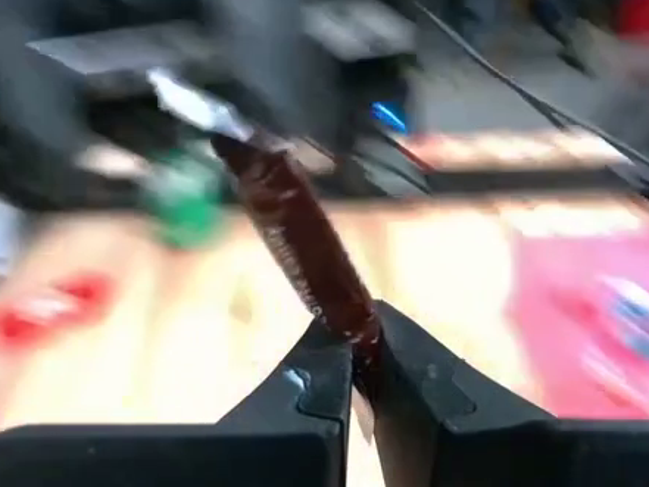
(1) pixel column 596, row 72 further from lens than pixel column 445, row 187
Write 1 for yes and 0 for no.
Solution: 1
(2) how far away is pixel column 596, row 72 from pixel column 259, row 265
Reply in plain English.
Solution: The Euclidean distance from pixel column 259, row 265 to pixel column 596, row 72 measures 4045 mm.
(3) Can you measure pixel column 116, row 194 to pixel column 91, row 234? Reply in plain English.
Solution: In the real scene, pixel column 116, row 194 and pixel column 91, row 234 are separated by 64 mm, point to point.
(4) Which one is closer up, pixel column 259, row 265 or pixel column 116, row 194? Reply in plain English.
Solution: Of pixel column 259, row 265 and pixel column 116, row 194, the one in front from the camera's view is pixel column 259, row 265.
